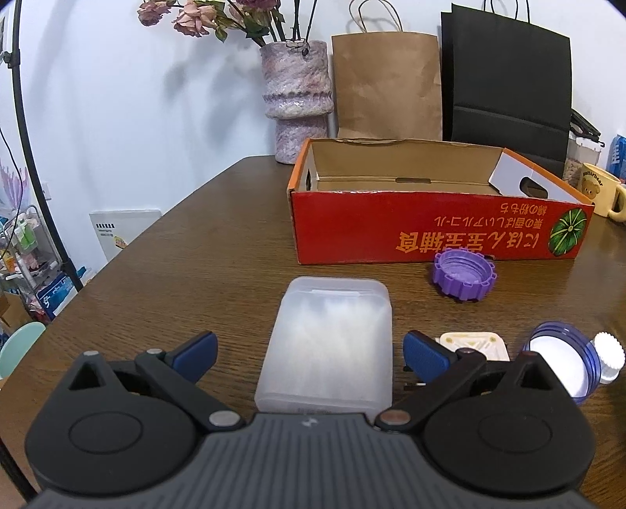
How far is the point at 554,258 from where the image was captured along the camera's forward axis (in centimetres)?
24.0

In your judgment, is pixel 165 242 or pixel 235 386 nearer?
pixel 235 386

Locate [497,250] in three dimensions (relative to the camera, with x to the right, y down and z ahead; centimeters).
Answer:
(17.8, -1.0, 23.9)

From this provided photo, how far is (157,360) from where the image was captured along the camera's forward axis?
83mm

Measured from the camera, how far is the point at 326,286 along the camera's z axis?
0.565ft

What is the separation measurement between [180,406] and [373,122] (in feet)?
1.821

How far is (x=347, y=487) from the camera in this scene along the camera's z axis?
3.9 cm

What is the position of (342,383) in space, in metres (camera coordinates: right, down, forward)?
(0.014, 0.055, 0.124)

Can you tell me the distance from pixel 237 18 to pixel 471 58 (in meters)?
0.451

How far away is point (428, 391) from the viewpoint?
0.230 ft

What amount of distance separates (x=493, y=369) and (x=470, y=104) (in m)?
0.489

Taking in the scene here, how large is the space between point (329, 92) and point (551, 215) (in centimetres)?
43.1

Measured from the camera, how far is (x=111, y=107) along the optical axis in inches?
25.67

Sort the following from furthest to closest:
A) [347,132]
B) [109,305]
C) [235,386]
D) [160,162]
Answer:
[160,162] → [347,132] → [109,305] → [235,386]

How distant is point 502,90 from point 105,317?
64.7cm

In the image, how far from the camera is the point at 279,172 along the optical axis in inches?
20.03

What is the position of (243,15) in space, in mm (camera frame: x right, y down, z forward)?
(-125, -454, 385)

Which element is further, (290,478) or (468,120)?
(468,120)

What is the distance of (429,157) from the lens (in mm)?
410

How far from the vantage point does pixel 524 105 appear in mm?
361

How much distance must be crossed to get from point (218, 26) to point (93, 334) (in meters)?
0.497

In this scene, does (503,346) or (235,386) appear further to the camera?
(235,386)

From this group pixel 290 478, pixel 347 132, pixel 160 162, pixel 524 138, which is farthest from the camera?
pixel 160 162
